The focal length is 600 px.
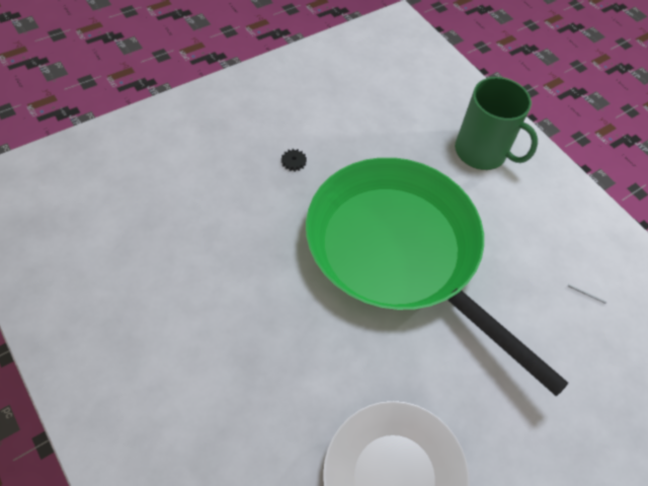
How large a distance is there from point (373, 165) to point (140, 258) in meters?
0.342

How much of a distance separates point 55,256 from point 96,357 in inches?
6.20

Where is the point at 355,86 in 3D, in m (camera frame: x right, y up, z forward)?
(0.053, 0.258, 0.985)

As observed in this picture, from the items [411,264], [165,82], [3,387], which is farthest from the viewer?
[165,82]

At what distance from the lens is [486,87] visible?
0.866 m

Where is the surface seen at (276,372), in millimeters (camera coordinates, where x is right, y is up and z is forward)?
(-56, -156, 728)

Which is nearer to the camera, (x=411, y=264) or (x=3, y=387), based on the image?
(x=411, y=264)

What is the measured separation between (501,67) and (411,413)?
1512 mm

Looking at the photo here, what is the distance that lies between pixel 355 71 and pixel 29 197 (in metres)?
0.533

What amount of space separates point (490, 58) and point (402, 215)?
128.7cm

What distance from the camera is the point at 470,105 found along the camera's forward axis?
84.6 cm

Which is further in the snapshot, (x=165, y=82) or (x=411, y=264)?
(x=165, y=82)

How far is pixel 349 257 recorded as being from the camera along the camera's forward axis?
0.811 metres

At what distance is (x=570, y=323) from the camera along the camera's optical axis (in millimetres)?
778

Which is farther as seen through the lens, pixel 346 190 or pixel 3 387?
pixel 3 387

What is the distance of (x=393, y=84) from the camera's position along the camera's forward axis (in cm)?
99.2

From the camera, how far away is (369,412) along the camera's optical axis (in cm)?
68.8

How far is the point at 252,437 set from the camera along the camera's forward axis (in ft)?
2.253

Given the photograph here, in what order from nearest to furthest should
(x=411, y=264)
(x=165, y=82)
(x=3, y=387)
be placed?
(x=411, y=264), (x=3, y=387), (x=165, y=82)

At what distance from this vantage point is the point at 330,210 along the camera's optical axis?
0.840 metres

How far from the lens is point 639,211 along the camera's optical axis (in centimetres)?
163.0

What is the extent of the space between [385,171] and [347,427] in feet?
1.204

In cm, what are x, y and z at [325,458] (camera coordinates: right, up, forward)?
(0.2, -23.7, 65.9)
